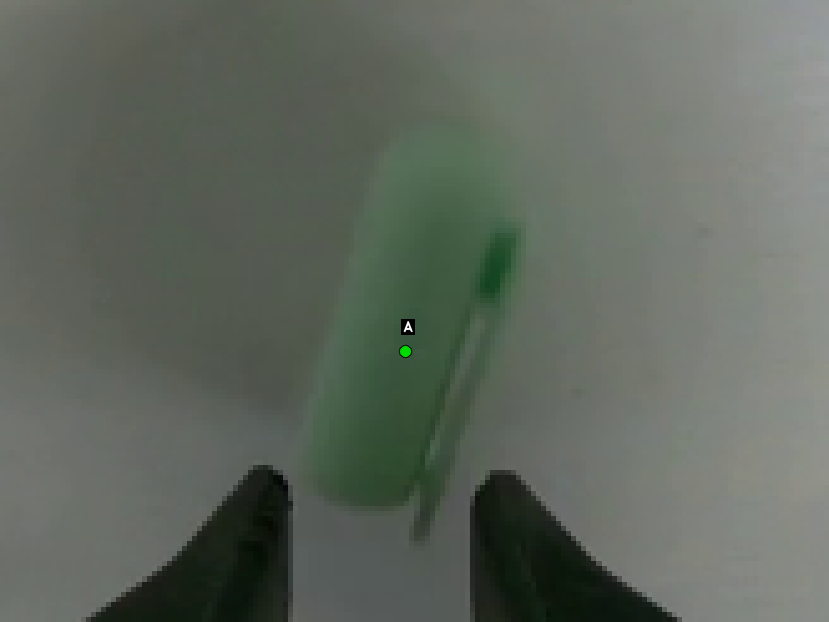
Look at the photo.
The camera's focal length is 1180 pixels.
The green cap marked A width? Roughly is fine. 2 cm
